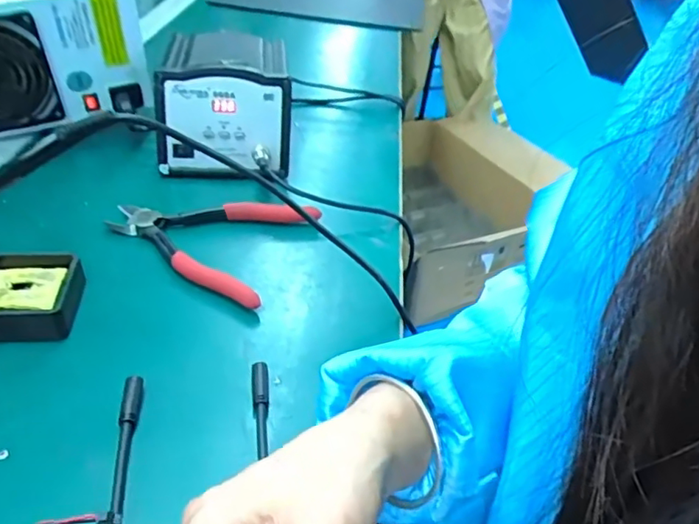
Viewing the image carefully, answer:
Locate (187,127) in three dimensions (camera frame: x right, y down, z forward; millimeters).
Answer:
(-159, -132, 579)

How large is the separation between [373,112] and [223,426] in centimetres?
55.4

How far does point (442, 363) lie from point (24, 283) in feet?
1.053

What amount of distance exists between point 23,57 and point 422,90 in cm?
211.2

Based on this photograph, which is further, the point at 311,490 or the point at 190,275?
the point at 190,275

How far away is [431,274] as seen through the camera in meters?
1.545

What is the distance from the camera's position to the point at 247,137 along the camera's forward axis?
1.960 feet

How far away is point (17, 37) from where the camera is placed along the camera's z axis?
558mm

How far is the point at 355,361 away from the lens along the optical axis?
296 millimetres

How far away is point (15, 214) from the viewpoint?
49.0 centimetres

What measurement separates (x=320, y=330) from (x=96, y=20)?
1.298ft

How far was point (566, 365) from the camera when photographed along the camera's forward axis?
0.270 metres

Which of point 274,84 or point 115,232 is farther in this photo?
point 274,84

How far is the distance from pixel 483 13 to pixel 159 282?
2.067 meters

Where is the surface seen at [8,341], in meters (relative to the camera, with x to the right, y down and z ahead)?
(-0.231, 0.054, 0.401)

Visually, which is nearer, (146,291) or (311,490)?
(311,490)

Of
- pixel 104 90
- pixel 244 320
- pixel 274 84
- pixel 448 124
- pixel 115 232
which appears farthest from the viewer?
pixel 448 124

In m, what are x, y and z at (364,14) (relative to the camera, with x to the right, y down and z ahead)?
(0.047, -0.758, 1.809)

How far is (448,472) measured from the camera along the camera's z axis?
26.9cm

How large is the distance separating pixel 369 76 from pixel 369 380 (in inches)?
43.13

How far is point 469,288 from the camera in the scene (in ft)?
5.213

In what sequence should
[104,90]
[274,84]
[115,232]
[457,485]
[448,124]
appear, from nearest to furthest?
[457,485] → [115,232] → [274,84] → [104,90] → [448,124]

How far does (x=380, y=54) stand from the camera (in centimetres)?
125.0
